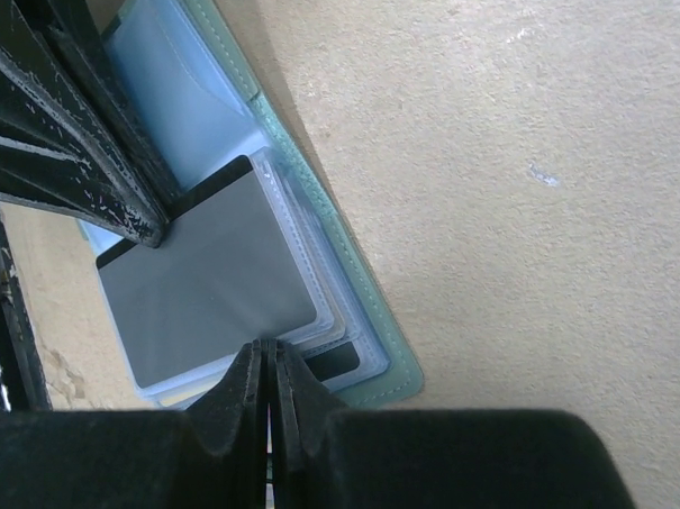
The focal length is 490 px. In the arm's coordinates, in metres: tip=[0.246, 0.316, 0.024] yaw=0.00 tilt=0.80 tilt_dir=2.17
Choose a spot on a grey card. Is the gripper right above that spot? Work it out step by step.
Grey card: at (207, 292)
Where the gripper would land: (300, 345)
Error right in the picture ≈ -0.027 m
Error up in the picture ≈ 0.018 m
Picture right, in the arm's axes = (cos(yaw), sin(yaw)) = (cos(0.00), sin(0.00)) = (1.000, 0.000)
Picture up, in the arm's axes = (-sin(yaw), cos(yaw)) = (0.000, 1.000)
Move = error right × picture right + error up × picture up = -0.027 × (1.000, 0.000) + 0.018 × (0.000, 1.000) = (-0.027, 0.018) m
New position = tip + move = (0.246, 0.316) + (-0.027, 0.018) = (0.219, 0.334) m
Distance to move = √((-0.027)² + 0.018²) = 0.032 m
Lined up (within 0.02 m)? 0.032 ≥ 0.02, so no
